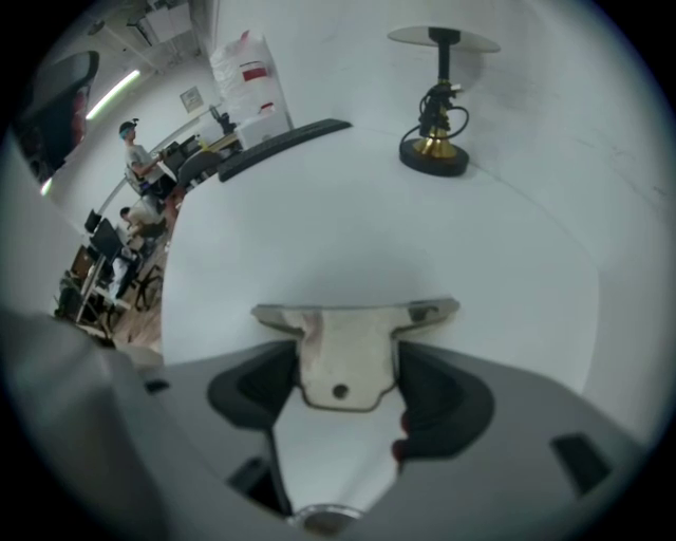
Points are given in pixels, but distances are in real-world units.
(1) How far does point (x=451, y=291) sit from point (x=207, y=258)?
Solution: 314 mm.
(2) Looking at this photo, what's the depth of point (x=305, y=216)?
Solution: 209 mm.
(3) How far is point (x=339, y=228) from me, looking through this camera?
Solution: 188 mm.
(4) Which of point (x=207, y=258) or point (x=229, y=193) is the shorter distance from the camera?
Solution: Point (x=207, y=258).
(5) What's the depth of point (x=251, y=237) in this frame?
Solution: 204 mm.
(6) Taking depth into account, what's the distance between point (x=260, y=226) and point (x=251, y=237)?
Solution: 21 mm.
